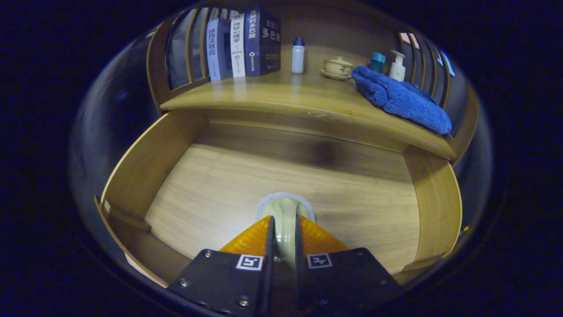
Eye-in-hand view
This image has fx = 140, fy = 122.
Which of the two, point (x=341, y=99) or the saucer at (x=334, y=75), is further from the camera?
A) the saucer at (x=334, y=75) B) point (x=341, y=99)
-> A
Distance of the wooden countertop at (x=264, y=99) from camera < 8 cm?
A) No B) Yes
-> A
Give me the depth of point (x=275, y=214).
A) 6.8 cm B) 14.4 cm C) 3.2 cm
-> B
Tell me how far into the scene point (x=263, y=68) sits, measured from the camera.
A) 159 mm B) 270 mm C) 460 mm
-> B
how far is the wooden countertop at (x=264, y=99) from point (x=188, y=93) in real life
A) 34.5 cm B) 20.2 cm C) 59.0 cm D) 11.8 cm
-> B
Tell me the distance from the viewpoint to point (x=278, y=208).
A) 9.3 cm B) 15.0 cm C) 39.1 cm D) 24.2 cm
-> B
